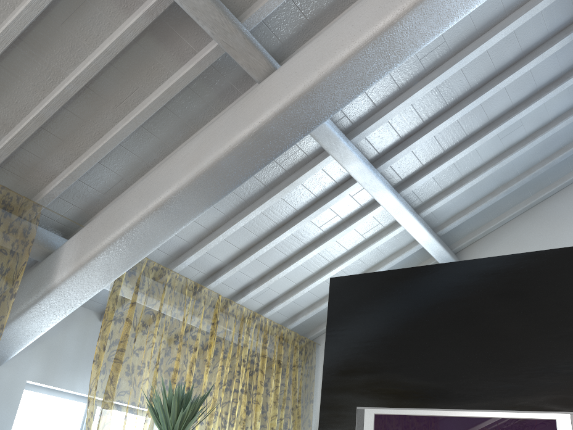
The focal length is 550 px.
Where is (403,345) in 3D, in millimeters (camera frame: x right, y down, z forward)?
(790, 882, 3700)

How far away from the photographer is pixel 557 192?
5.29 m

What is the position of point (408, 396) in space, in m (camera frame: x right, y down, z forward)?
(0.78, 1.17, 3.53)

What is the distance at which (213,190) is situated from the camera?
130 inches

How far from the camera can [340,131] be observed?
3899mm

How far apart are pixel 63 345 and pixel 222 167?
2.39m

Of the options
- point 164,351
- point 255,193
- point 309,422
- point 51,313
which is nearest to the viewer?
point 51,313

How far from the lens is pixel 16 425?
4.21 meters

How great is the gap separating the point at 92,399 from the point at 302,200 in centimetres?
906

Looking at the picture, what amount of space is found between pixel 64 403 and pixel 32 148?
2.34m

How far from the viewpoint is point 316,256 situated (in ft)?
16.7

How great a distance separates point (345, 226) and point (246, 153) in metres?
1.86

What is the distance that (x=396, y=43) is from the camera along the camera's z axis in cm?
289

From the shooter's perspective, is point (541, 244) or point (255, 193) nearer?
point (255, 193)

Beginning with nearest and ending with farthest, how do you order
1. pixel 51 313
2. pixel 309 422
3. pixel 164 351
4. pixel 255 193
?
1. pixel 51 313
2. pixel 255 193
3. pixel 164 351
4. pixel 309 422

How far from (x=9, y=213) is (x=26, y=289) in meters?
5.76

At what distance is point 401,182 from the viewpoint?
465cm

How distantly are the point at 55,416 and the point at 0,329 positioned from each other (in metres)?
4.50

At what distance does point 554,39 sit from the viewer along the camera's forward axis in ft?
12.8

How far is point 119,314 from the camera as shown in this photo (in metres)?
10.1

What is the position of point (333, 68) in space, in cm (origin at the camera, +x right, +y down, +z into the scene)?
(25, -77, 290)

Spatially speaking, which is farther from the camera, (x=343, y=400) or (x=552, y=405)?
(x=343, y=400)

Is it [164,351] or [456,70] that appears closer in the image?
[456,70]
